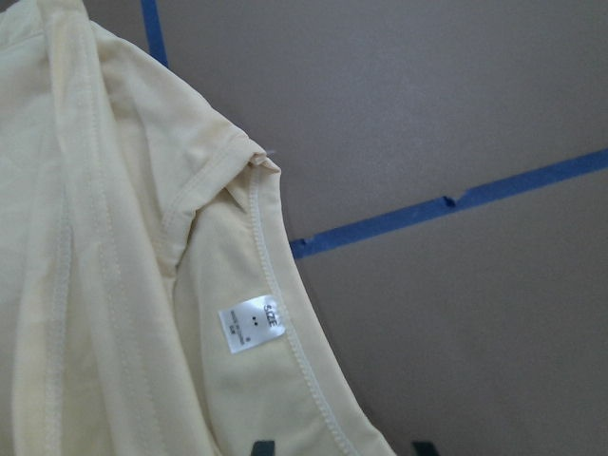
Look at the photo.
How far is the spot at pixel column 372, row 406 from me, looking through this camera?
a: 0.100 m
b: 0.184 m
c: 0.339 m
b
How far do you reckon the spot at pixel column 446, row 278 is from the spot at pixel column 163, row 337?
a: 0.129 m
b: 0.081 m
a
Is the spot at pixel column 163, row 337 nearer the camera than the spot at pixel column 487, row 21 is?
a: Yes
b: No
a
Where along the depth axis is the spot at pixel column 483, row 338, counting from the camera?
a: 0.192 m
b: 0.929 m
c: 0.423 m
d: 0.088 m
a
what depth is the spot at pixel column 540, row 286 at
a: 0.433 m
b: 0.200 m
c: 0.936 m
b
Next, the distance between the spot at pixel column 483, row 338 and the spot at pixel column 32, row 323.
a: 0.096 m
b: 0.201 m
b
